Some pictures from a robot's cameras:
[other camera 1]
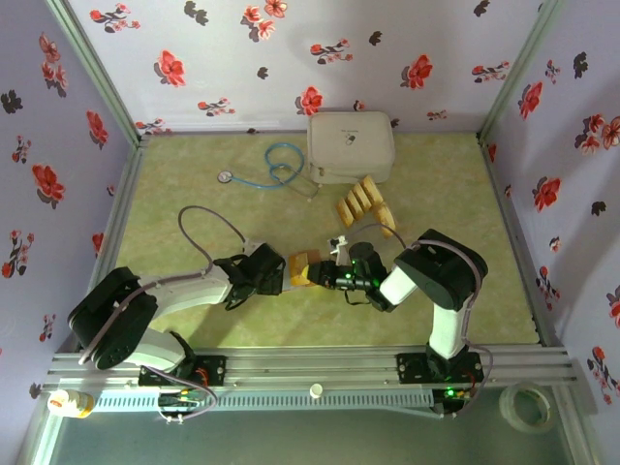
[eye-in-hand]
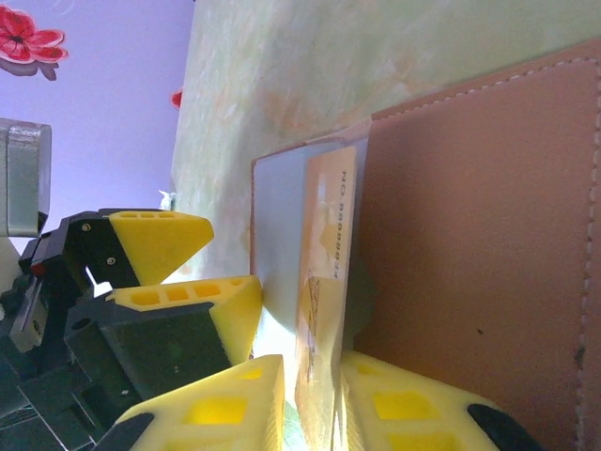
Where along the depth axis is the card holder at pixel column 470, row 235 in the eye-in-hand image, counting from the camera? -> Around 8.4 cm.
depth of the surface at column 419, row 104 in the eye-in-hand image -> Estimated at 10.5 cm.
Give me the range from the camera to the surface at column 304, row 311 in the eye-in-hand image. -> Close to 10.2 cm.
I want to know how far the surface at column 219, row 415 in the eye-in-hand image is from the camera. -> Approximately 7.3 cm.
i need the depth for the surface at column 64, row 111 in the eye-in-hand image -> 55.3 cm.
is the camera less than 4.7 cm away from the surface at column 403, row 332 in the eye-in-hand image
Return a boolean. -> False
